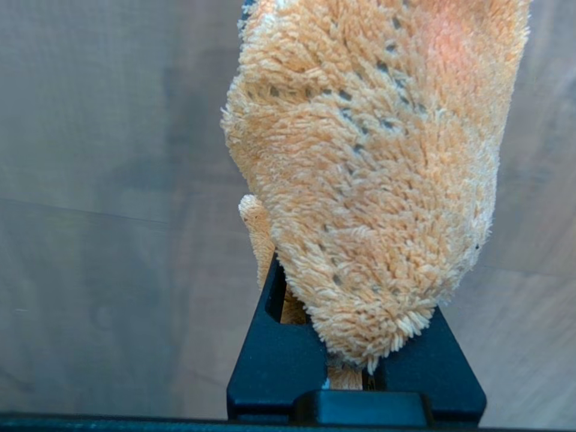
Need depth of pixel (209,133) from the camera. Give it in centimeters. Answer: It's about 24.4 cm away.
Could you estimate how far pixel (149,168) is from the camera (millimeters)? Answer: Maybe 258 mm.
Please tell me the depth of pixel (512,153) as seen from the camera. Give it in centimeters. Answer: Roughly 23.9 cm from the viewpoint.
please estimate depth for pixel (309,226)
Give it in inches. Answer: It's roughly 3.0 in from the lens.
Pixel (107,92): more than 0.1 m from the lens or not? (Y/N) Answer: Y
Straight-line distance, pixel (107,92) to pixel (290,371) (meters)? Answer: The distance is about 0.219 m.
